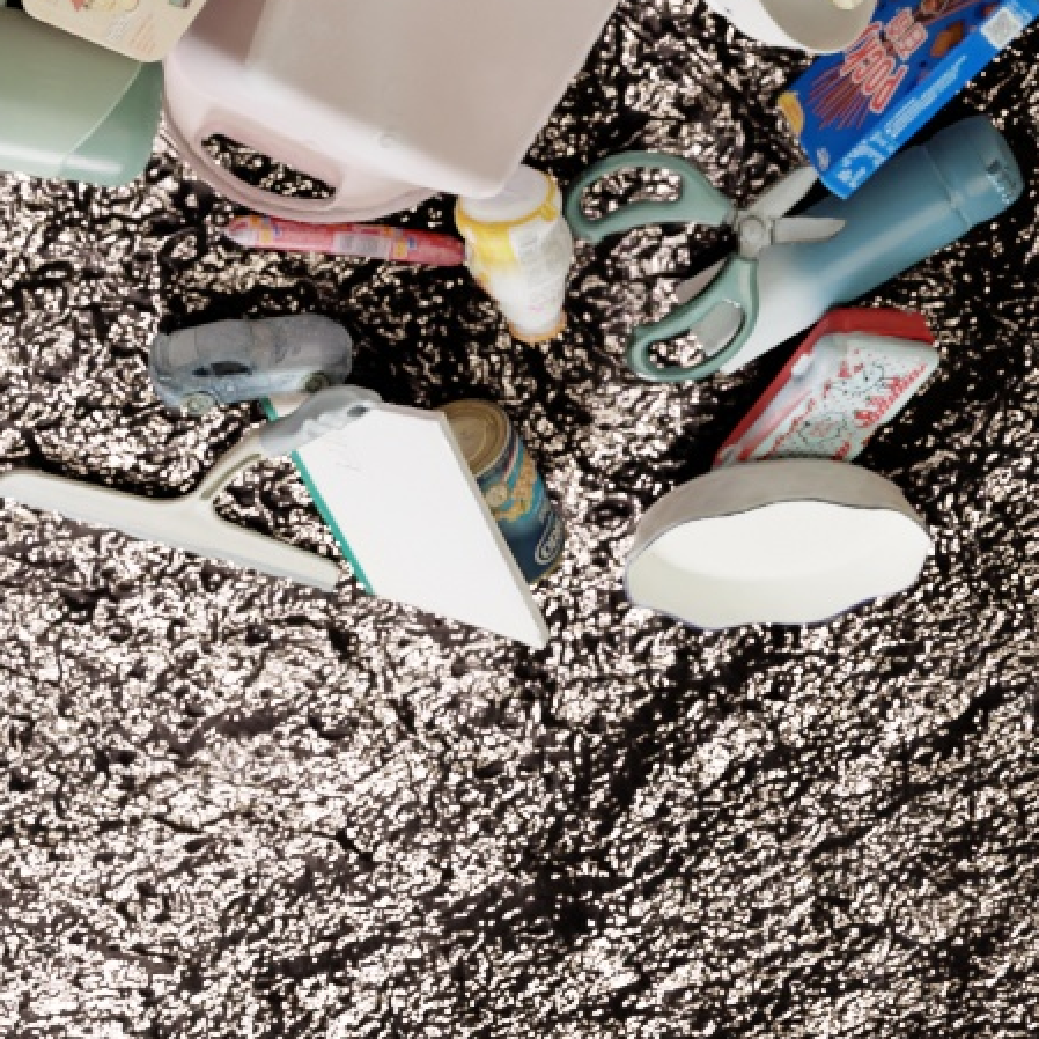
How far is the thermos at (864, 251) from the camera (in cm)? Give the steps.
Edges: (688, 350), (1013, 152)
True size across the line of sight ≈ 23.3 cm
Size in the image = √((1013 - 688)² + (350 - 152)²) = 381 px
Focal length ≈ 2120 px
Distance from the camera = focal length × true size / size in the image = 2120 × 23.3 / 381 = 129.6 cm
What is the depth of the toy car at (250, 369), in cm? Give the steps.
Edges: (150, 378), (352, 340)
True size across the line of sight ≈ 12.3 cm
Size in the image = √((352 - 150)² + (378 - 340)²) = 206 px
Distance from the camera = focal length × true size / size in the image = 2120 × 12.3 / 206 = 126.6 cm
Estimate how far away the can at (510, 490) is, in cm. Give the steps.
Edges: (463, 398), (552, 572)
True size across the line of sight ≈ 12.5 cm
Size in the image = √((552 - 463)² + (572 - 398)²) = 195 px
Distance from the camera = focal length × true size / size in the image = 2120 × 12.5 / 195 = 135.9 cm
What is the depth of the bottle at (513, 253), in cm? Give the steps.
Edges: (513, 169), (560, 332)
True size across the line of sight ≈ 10.0 cm
Size in the image = √((560 - 513)² + (332 - 169)²) = 170 px
Distance from the camera = focal length × true size / size in the image = 2120 × 10.0 / 170 = 124.7 cm
